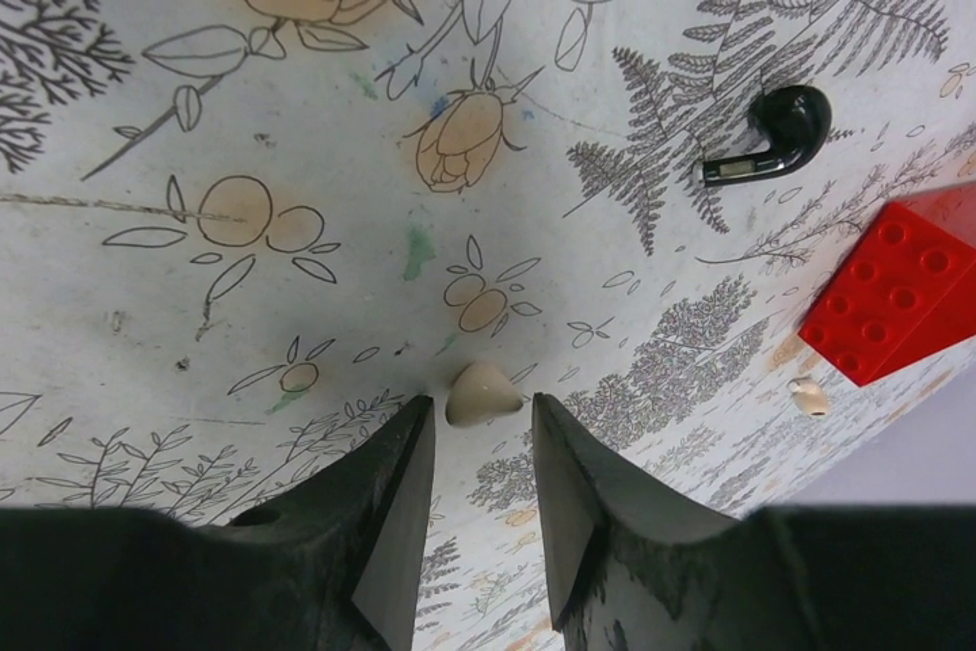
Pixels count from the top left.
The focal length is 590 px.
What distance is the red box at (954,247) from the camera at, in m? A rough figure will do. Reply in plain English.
The range from the camera to the red box at (954,247) is 0.19 meters.
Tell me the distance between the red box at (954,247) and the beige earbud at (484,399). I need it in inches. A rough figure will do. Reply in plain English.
The distance separating the red box at (954,247) and the beige earbud at (484,399) is roughly 6 inches.
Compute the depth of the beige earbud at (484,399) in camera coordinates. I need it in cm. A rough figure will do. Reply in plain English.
In camera coordinates, the beige earbud at (484,399) has a depth of 15 centimeters.
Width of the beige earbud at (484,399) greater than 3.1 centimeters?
No.
